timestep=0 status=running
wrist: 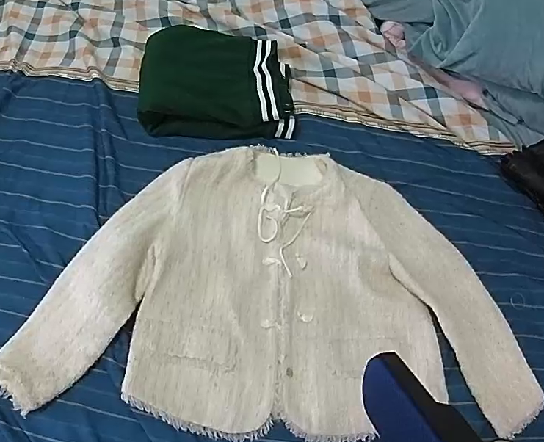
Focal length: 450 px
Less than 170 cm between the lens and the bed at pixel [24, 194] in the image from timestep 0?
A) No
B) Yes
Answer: B) Yes
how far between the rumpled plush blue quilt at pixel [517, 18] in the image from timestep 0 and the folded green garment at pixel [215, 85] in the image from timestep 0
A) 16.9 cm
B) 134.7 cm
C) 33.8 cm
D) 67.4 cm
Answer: D) 67.4 cm
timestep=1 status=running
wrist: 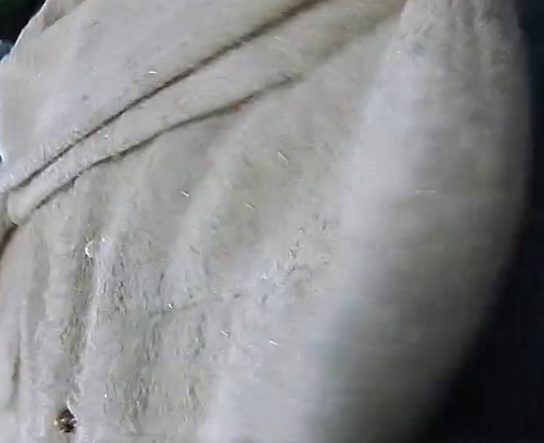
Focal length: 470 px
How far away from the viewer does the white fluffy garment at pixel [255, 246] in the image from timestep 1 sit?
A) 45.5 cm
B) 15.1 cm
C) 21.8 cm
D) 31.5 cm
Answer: B) 15.1 cm
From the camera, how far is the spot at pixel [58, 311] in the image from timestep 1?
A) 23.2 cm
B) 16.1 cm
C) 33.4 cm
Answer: A) 23.2 cm
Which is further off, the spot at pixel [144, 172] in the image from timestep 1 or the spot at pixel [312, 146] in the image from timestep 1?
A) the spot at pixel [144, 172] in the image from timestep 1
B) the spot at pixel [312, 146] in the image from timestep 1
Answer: A) the spot at pixel [144, 172] in the image from timestep 1
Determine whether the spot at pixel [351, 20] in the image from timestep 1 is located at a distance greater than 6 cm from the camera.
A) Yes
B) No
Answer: A) Yes
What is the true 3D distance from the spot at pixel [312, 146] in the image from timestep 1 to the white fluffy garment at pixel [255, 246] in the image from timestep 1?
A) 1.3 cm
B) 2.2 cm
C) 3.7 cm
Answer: C) 3.7 cm
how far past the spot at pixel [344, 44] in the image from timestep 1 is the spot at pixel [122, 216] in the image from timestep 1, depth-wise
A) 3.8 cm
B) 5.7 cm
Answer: B) 5.7 cm
